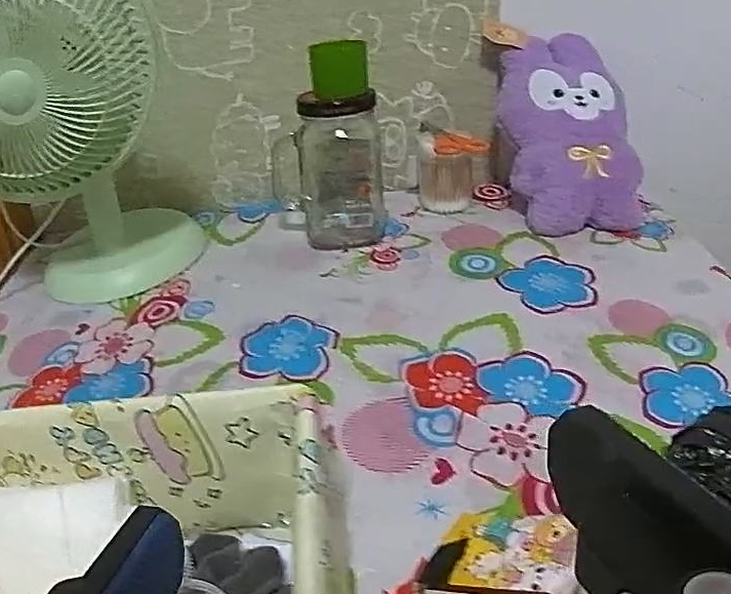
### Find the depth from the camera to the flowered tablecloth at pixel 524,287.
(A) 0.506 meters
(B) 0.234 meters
(A)

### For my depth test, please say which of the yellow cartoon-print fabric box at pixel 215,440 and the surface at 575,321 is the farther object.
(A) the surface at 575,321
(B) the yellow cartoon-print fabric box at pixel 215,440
(A)

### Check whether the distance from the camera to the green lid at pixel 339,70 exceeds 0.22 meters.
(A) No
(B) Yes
(B)

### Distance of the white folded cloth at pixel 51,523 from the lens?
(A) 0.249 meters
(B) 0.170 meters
(A)

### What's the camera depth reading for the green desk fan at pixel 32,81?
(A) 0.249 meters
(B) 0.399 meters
(B)

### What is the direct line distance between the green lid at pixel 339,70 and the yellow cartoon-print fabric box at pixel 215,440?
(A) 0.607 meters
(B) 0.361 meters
(B)

